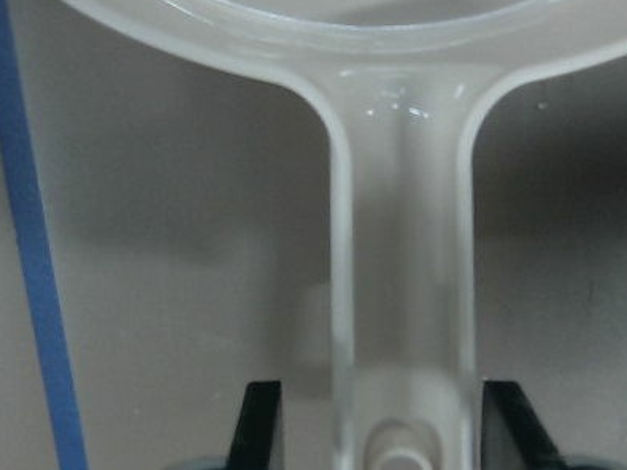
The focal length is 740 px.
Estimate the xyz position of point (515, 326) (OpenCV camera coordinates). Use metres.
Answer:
(0.066, 0.030, 0.240)

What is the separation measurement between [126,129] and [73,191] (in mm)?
25

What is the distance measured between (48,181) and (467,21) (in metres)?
0.13

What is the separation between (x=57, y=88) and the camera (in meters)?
0.22

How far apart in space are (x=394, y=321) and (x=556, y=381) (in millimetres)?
99

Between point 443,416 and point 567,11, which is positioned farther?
point 567,11

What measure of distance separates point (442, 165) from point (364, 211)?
2.1 centimetres

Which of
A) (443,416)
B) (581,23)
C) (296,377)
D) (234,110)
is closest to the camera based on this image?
(443,416)

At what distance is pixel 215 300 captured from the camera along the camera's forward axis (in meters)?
0.24

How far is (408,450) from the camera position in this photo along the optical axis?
0.560 ft

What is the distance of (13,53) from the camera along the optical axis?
21.8 centimetres

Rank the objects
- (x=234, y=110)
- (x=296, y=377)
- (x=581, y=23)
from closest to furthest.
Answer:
(x=581, y=23), (x=234, y=110), (x=296, y=377)

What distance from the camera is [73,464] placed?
252 millimetres

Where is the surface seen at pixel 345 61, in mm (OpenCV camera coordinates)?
(8, -43, 182)

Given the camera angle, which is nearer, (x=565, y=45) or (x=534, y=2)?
(x=565, y=45)

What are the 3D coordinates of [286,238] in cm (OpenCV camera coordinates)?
(-0.8, 0.1, 23.2)

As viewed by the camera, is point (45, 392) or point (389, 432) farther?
point (45, 392)

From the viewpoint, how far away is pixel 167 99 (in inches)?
8.71

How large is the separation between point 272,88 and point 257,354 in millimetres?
85

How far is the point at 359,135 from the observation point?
17.2 centimetres

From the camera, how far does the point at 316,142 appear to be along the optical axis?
0.736 ft

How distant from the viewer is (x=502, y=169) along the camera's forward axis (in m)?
0.23
